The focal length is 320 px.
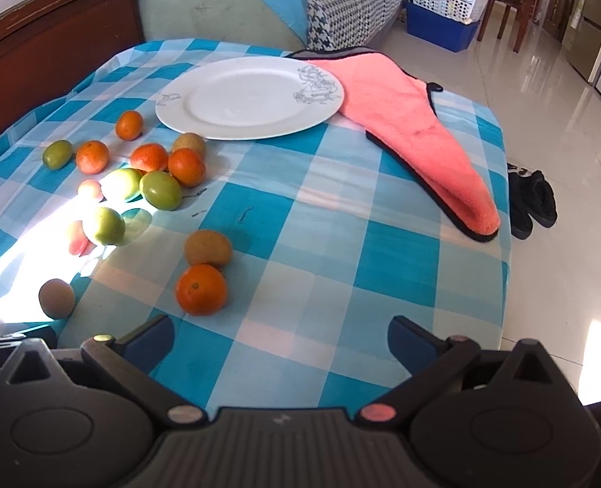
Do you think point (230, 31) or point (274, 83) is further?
point (230, 31)

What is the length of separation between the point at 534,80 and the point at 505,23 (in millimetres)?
779

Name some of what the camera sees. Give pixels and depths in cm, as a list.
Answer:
- white plate (250, 97): 31.7 cm
- kiwi (209, 247): 18.2 cm
- pink cloth (413, 130): 26.2 cm

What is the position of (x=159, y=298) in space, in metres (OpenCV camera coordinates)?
(-0.084, 0.033, 0.182)

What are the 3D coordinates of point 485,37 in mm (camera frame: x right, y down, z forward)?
(1335, -1441, 1702)

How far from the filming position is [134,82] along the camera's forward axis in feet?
1.194

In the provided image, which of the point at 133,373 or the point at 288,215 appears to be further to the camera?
the point at 288,215

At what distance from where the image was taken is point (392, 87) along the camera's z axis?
0.305m

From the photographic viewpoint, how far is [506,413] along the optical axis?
0.050 metres

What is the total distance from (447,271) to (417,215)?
49 millimetres

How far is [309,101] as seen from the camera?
1.018 feet

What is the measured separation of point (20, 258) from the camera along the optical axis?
0.622ft

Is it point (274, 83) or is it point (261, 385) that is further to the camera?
point (274, 83)

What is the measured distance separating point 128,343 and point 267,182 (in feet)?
0.575

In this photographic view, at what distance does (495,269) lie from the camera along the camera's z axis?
0.207m

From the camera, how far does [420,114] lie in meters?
0.272

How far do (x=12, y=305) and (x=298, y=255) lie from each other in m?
0.214

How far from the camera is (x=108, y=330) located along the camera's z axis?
167 millimetres
